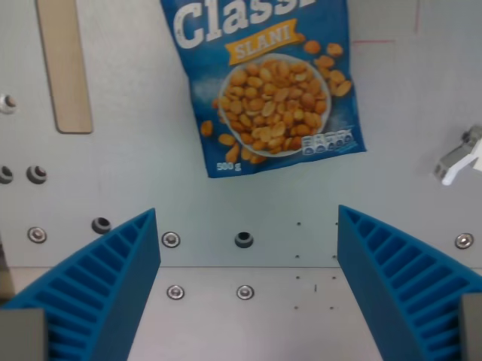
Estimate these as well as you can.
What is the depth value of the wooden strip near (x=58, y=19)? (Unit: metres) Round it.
0.36 metres.
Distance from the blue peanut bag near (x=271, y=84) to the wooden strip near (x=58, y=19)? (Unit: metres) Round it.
0.18 metres.
